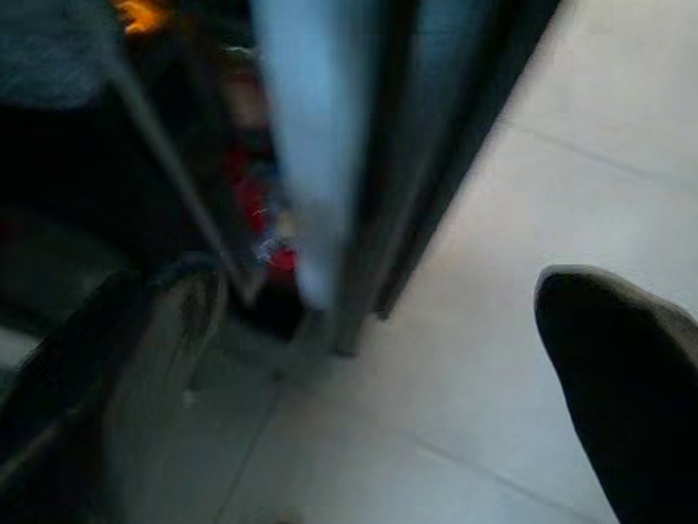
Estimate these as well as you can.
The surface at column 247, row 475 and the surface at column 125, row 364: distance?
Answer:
29.2 inches.
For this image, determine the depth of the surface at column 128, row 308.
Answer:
2.7 inches.
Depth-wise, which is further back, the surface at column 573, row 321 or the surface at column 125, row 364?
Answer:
The surface at column 573, row 321.
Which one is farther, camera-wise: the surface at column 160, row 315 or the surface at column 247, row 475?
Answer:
The surface at column 247, row 475.
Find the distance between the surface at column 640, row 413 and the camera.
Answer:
3.0 inches.
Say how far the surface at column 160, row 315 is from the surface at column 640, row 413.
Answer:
2.9 inches.
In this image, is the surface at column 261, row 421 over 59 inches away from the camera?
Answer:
No.
